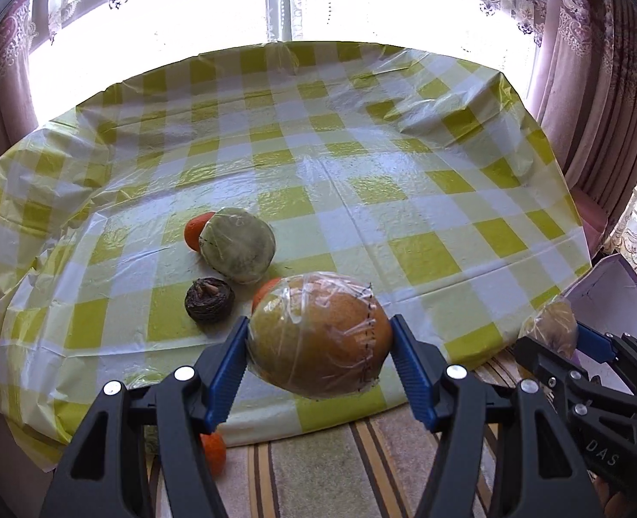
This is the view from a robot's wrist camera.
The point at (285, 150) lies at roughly 38.1 cm from the camera.
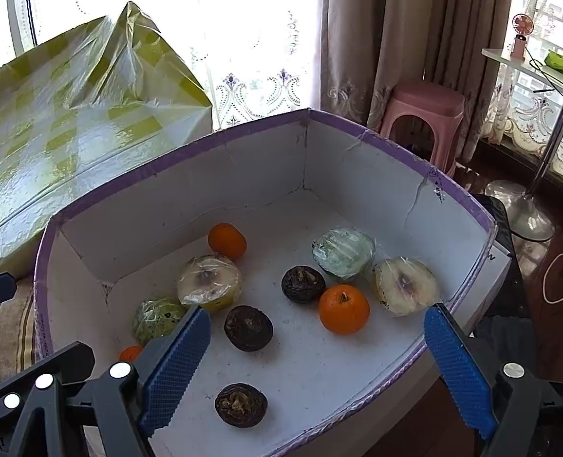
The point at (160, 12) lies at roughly 65.6 cm from the camera.
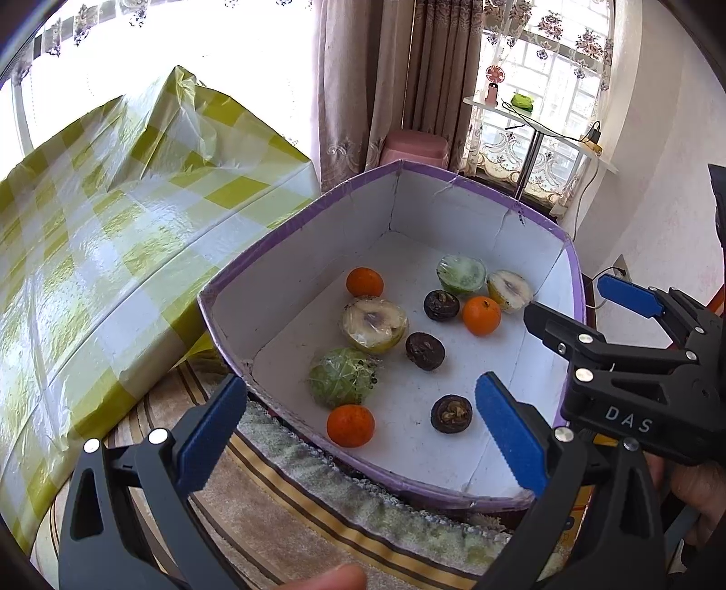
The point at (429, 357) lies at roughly 25.1 cm from the camera.
